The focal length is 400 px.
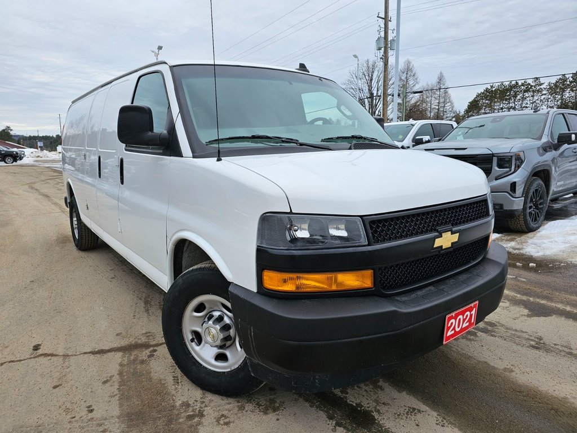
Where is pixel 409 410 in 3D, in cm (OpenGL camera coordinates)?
(69, -110, -228)

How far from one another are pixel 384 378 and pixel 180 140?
2.00 metres

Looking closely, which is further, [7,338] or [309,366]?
[7,338]

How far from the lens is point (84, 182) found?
4672mm

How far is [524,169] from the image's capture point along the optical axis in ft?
19.4

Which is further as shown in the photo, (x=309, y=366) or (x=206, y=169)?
(x=206, y=169)

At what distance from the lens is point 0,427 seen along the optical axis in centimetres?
221

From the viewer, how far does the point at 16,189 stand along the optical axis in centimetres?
1331

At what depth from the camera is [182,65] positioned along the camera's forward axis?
2.85 metres

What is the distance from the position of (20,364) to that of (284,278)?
89.3 inches

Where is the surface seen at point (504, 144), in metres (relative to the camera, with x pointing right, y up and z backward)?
(3.32, 1.10, -6.20)

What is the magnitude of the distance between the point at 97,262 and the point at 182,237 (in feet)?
10.8

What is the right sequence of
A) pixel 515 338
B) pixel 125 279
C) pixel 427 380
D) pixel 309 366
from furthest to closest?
1. pixel 125 279
2. pixel 515 338
3. pixel 427 380
4. pixel 309 366

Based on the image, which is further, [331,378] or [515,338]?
[515,338]

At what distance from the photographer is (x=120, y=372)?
106 inches

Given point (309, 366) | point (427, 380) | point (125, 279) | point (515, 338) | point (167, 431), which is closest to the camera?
point (309, 366)

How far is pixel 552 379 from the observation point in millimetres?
2564

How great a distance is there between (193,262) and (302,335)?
1109 mm

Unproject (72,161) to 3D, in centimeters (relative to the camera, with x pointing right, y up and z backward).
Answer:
(-283, 72, -529)

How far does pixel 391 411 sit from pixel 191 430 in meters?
1.11

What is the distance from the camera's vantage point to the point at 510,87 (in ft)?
155

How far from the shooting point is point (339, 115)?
3.29 meters

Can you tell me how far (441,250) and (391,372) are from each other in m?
1.03
